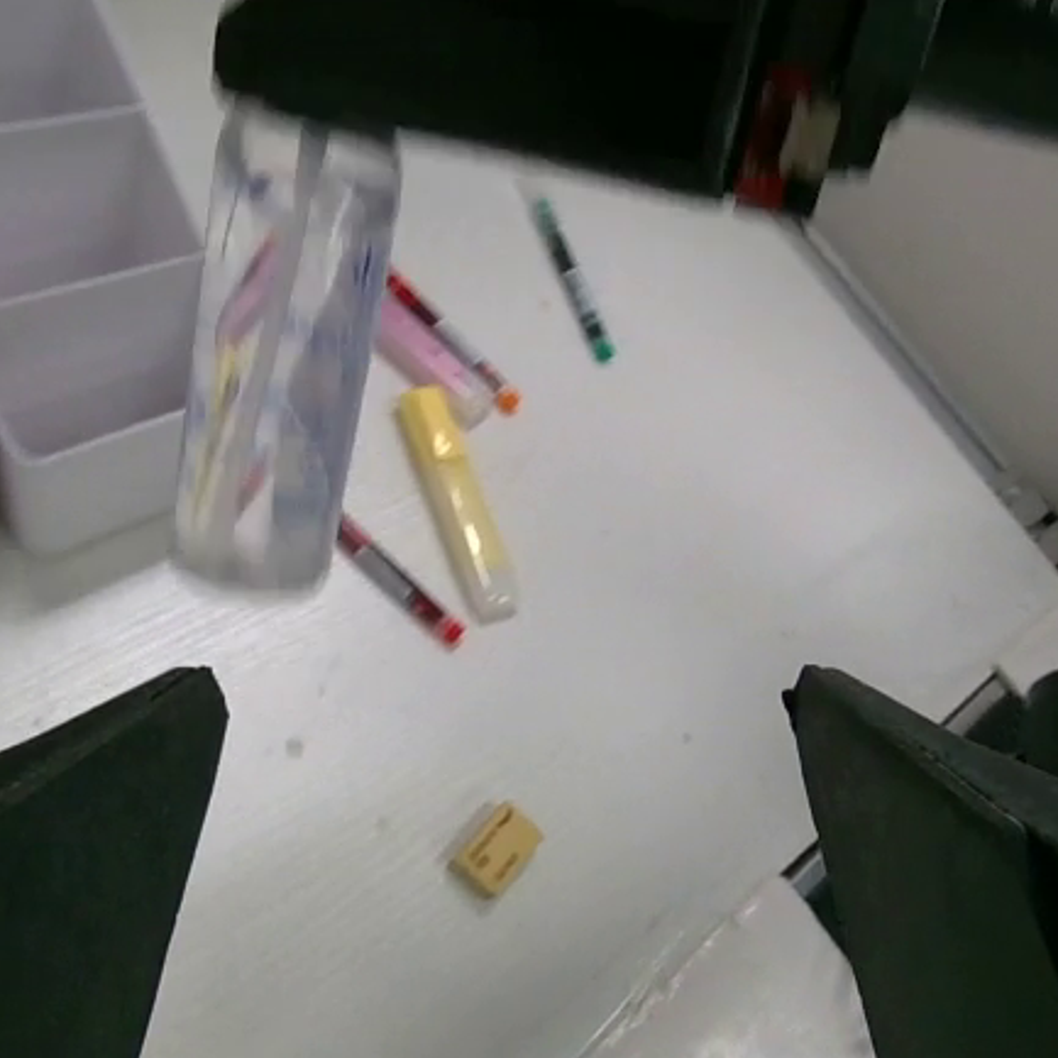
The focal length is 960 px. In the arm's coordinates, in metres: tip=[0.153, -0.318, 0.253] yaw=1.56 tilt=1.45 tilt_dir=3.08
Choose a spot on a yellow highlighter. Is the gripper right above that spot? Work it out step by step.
Yellow highlighter: at (436, 445)
Spot straight below the gripper: (279, 957)
Gap right in the picture ≈ 0.038 m
Gap up in the picture ≈ 0.226 m
Picture right, in the arm's axes = (cos(yaw), sin(yaw)) = (cos(1.56), sin(1.56)) = (0.011, 1.000)
Picture up, in the arm's axes = (-sin(yaw), cos(yaw)) = (-1.000, 0.011)
Move = gap right × picture right + gap up × picture up = 0.038 × (0.011, 1.000) + 0.226 × (-1.000, 0.011) = (-0.226, 0.040) m
Target = tip + move = (0.153, -0.318) + (-0.226, 0.040) = (-0.073, -0.278) m
Distance to move = √((-0.226)² + 0.040²) = 0.230 m
Lined up (within 0.02 m)? 0.230 ≥ 0.02, so no
